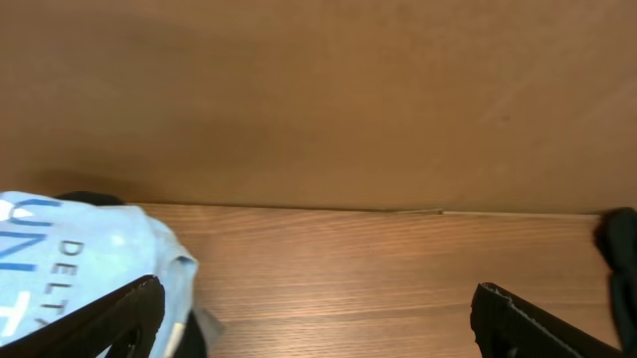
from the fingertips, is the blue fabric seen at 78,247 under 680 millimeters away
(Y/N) Y
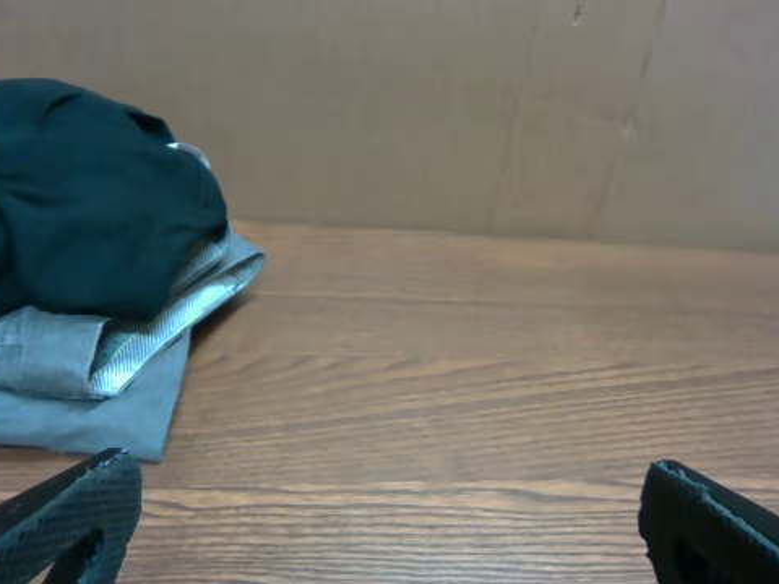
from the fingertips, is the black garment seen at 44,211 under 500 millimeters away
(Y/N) Y
